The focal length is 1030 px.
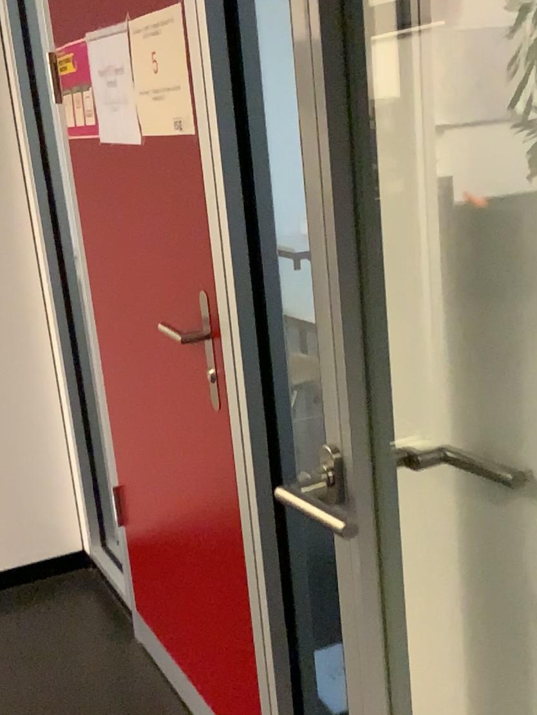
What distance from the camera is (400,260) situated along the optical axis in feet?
4.07

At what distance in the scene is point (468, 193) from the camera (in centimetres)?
108

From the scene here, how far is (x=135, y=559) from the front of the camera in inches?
102

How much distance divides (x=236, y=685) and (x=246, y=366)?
791 mm

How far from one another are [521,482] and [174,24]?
1.11 metres

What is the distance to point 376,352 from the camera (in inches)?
41.5

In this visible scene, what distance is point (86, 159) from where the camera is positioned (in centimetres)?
245

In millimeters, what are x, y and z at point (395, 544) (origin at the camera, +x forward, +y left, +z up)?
(1118, -140, -206)

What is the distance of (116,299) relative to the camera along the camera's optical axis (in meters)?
2.44

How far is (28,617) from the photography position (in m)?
3.17

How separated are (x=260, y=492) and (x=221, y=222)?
0.48 metres

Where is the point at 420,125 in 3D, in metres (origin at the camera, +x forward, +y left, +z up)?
(1.16, -0.17, 0.26)

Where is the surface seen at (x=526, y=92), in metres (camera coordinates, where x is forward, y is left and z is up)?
(0.97, -0.24, 0.25)

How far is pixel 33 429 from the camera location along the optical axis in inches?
130

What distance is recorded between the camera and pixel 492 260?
42.1 inches
